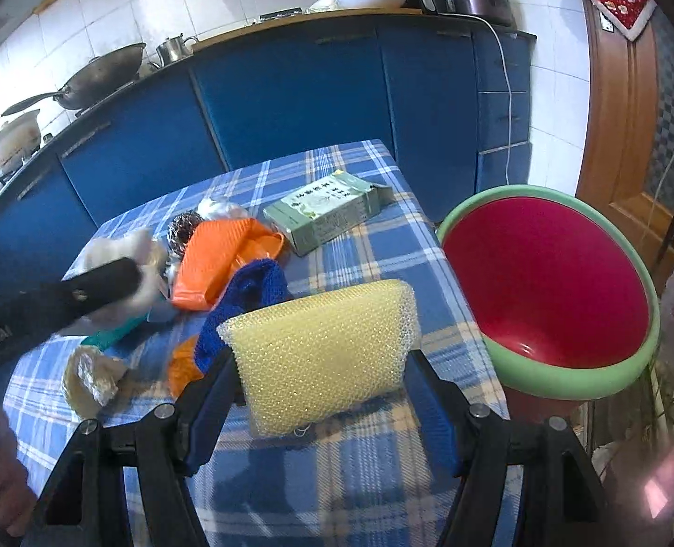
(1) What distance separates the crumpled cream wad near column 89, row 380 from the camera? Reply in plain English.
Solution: That's 127 millimeters.
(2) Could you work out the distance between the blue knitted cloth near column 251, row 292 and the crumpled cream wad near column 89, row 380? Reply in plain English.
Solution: My estimate is 135 millimeters.
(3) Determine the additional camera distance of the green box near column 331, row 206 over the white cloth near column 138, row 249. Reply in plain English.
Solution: That's about 101 millimeters.
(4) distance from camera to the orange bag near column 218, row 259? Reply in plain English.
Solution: Looks like 199 millimeters.
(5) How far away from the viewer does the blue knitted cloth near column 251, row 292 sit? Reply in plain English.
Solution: Somewhere near 138 millimeters.
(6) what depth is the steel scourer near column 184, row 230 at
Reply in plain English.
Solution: Looks like 225 millimeters.
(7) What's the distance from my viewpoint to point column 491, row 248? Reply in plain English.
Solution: Roughly 312 millimeters.
